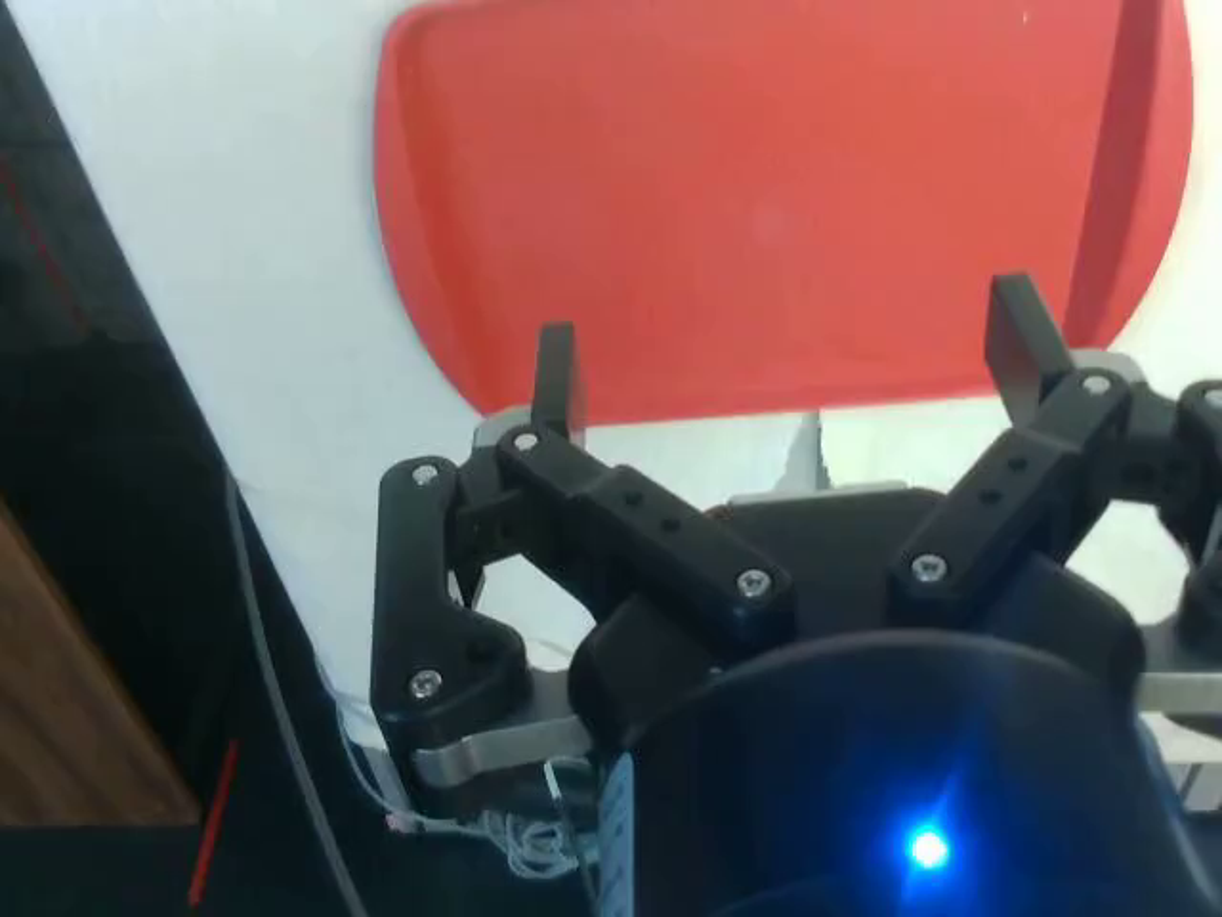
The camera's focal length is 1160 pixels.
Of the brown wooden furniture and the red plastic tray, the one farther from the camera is the brown wooden furniture.
